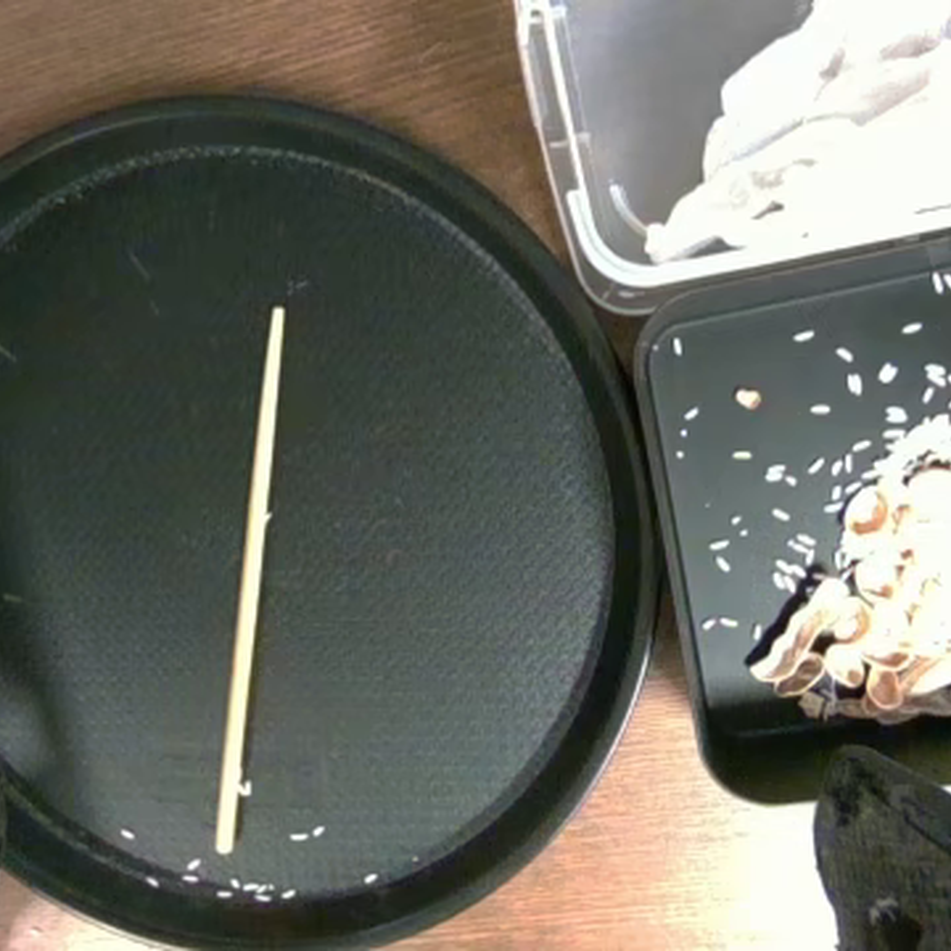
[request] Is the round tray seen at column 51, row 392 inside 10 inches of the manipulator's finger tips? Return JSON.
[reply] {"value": false}
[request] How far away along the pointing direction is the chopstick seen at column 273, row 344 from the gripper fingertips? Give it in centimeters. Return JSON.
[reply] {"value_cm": 27.3}
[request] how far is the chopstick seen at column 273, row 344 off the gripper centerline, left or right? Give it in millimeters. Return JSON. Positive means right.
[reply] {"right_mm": -56}
